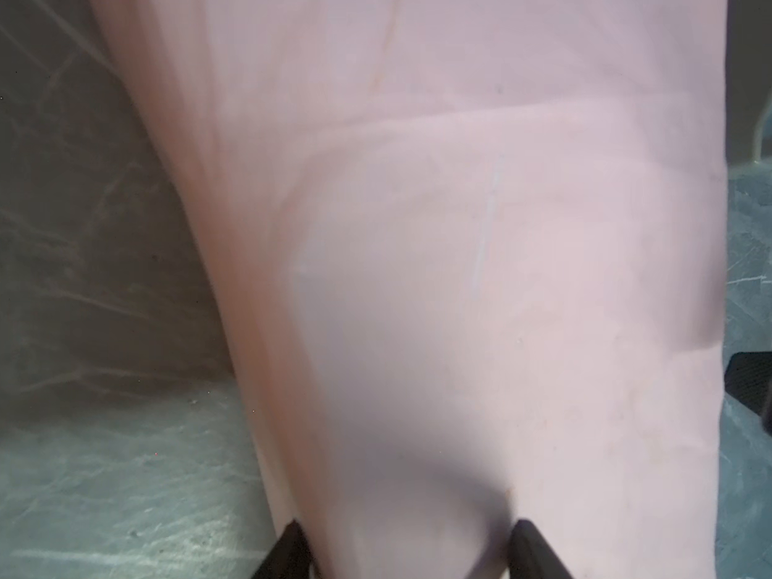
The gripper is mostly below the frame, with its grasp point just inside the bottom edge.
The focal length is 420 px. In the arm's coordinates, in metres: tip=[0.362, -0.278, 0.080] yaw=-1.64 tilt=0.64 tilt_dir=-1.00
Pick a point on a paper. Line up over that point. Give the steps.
Paper: at (475, 266)
Going straight down, the gripper lands at: (407, 549)
Offset right in the image ≈ 0.006 m
Offset up in the image ≈ 0.060 m
Image right, in the arm's axes = (cos(yaw), sin(yaw)) = (cos(-1.64), sin(-1.64)) = (-0.069, -0.998)
Image up, in the arm's axes = (-sin(yaw), cos(yaw)) = (0.998, -0.069)
Move = offset right × image right + offset up × image up = 0.006 × (-0.069, -0.998) + 0.060 × (0.998, -0.069) = (0.059, -0.010) m
New position = tip + move = (0.362, -0.278) + (0.059, -0.010) = (0.421, -0.288) m
Distance to move = √(0.059² + (-0.010)²) = 0.060 m
Lined up before moving (within 0.02 m)? 0.060 ≥ 0.02, so no
